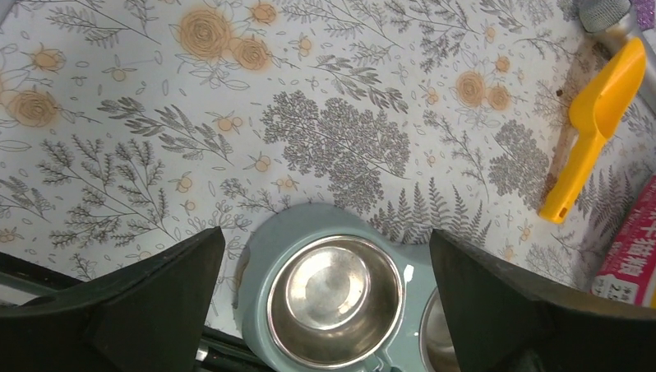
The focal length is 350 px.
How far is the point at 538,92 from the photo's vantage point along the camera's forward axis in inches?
16.70

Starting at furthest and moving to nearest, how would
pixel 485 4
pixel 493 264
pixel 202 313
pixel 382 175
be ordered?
1. pixel 485 4
2. pixel 382 175
3. pixel 202 313
4. pixel 493 264

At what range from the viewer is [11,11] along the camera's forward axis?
0.26 metres

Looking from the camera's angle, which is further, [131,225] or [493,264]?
[131,225]

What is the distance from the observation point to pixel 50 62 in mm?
268

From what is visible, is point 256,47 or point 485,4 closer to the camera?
point 256,47

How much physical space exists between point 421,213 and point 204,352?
0.25 m

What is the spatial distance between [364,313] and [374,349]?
3.1cm

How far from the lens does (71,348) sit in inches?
2.45

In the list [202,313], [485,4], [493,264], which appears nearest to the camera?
[493,264]

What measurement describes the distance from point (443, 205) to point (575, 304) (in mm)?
328

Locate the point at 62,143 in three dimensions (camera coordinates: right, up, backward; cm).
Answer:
(-20.6, 3.3, -27.2)

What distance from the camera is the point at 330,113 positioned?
341 mm

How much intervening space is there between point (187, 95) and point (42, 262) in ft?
0.56

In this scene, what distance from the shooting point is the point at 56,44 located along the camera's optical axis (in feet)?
0.88

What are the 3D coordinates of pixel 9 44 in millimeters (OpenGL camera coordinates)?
(-234, 104, -260)

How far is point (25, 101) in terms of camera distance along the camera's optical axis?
0.26 m

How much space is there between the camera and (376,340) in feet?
1.01

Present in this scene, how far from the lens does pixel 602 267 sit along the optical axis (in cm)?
42.8

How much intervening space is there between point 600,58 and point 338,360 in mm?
496

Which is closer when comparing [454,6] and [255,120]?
[255,120]

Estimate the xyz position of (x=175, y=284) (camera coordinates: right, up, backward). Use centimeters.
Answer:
(-4.5, -2.9, -10.3)

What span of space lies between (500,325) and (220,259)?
0.10 m
